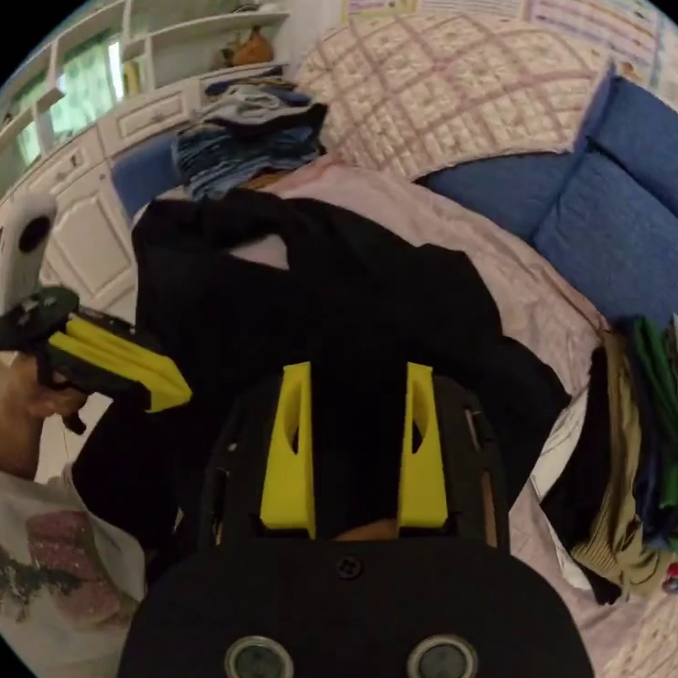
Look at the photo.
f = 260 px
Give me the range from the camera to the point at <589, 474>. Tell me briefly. It's 0.238 m away.
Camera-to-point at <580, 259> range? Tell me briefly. I'd estimate 0.461 m.
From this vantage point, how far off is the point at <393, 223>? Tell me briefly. Somewhere near 0.679 m.
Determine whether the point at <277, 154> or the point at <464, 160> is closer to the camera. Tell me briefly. The point at <464, 160>, I think.
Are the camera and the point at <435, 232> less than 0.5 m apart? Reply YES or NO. NO
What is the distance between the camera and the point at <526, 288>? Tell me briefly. The depth is 0.539 m.
